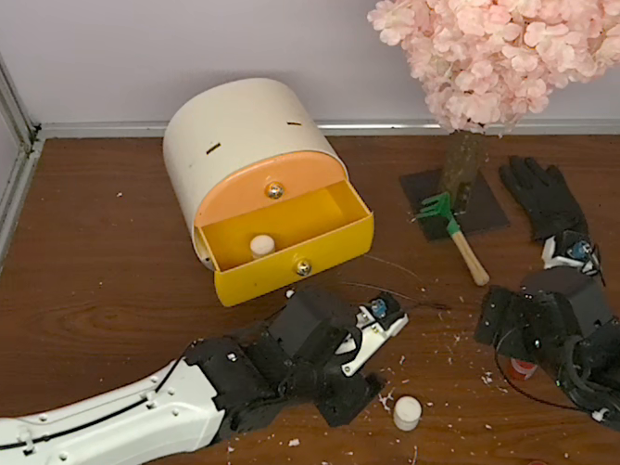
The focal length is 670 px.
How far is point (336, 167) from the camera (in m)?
0.92
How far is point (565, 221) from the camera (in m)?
1.08
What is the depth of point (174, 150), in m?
1.00
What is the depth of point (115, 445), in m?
0.49
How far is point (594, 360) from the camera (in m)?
0.59
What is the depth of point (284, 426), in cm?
88.8
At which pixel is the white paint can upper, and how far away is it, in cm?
(408, 411), 86.6 cm
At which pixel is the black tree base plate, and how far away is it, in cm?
(479, 211), 110.5 cm
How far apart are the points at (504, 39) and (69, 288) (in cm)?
72.5
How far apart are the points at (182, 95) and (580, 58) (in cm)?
52.4
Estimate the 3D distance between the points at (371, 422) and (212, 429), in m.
0.39
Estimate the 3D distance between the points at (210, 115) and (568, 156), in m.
0.65
